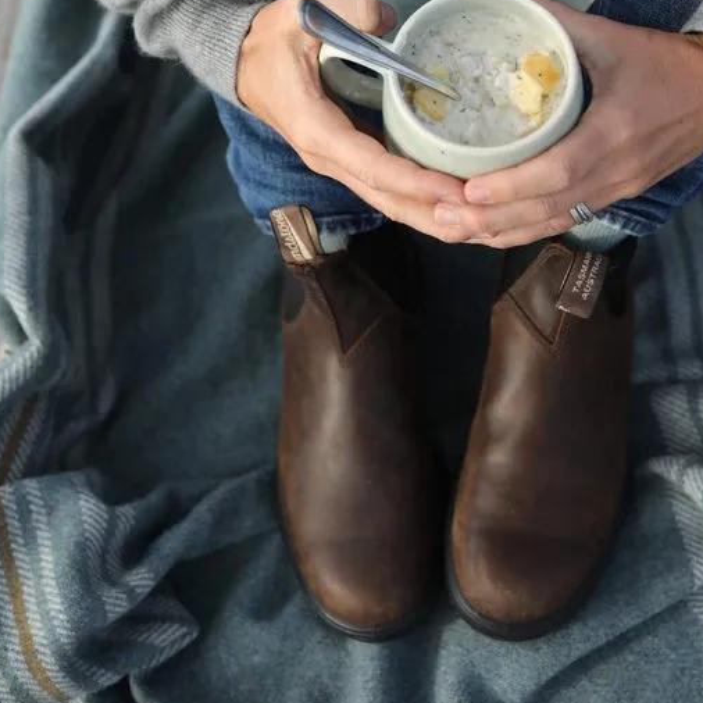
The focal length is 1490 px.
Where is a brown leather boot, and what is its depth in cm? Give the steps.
Position in the image: (354, 432)
Endpoints: (304, 211), (375, 637)
Span in the image = √((375 − 304)² + (637 − 211)²) = 432 px
Physical span ≈ 30.3 cm
Depth = focal length × physical span ÷ span in the image = 1490 × 30.3 ÷ 432 = 104.5 cm
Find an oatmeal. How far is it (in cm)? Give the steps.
Position in the image: (485, 79)
Endpoints: (403, 53), (561, 92)
Span in the image = √((561 − 403)² + (92 − 53)²) = 163 px
Physical span ≈ 8.6 cm
Depth = focal length × physical span ÷ span in the image = 1490 × 8.6 ÷ 163 = 78.6 cm
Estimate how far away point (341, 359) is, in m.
1.037
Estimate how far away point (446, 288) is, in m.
1.192
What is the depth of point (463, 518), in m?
1.046
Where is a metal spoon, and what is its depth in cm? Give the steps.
Position in the image: (363, 45)
Endpoints: (298, 9), (459, 99)
Span in the image = √((459 − 298)² + (99 − 9)²) = 184 px
Physical span ≈ 9.3 cm
Depth = focal length × physical span ÷ span in the image = 1490 × 9.3 ÷ 184 = 75.3 cm
